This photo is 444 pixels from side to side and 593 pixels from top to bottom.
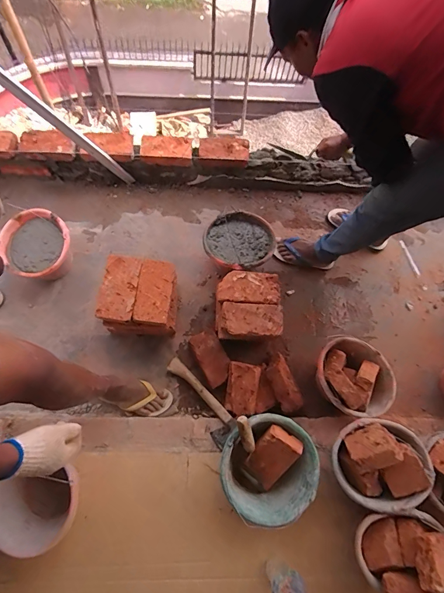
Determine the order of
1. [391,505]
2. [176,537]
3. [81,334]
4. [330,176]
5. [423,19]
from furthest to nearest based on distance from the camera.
[330,176], [81,334], [176,537], [391,505], [423,19]

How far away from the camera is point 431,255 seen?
1444 millimetres

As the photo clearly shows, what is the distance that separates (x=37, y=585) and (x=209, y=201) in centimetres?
139.5

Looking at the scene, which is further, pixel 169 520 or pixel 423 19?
pixel 169 520

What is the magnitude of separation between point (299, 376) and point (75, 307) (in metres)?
0.873

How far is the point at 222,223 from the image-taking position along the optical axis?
1.255m

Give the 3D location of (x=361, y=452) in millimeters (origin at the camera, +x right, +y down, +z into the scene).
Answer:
(369, 415, 906)

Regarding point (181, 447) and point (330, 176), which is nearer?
point (181, 447)

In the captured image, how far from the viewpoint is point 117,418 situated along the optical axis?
3.621 ft

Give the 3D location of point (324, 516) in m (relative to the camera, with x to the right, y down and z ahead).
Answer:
(0.303, 0.651, 1.002)

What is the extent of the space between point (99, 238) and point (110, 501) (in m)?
0.925

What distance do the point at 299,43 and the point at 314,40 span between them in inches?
1.55

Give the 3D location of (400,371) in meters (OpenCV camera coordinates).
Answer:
(0.652, 0.277, 1.260)

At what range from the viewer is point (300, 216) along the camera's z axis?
4.882ft

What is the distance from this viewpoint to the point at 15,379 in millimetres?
600

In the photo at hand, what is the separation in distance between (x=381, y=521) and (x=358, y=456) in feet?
0.617

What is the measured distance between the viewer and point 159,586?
0.929 m

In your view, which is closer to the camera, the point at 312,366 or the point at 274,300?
the point at 274,300

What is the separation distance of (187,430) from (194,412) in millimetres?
65

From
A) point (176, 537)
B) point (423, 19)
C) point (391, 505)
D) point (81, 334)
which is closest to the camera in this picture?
point (423, 19)

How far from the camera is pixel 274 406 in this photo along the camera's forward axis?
1.136 m

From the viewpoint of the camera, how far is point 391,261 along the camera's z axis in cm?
142.1

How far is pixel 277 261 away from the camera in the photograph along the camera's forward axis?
4.513ft
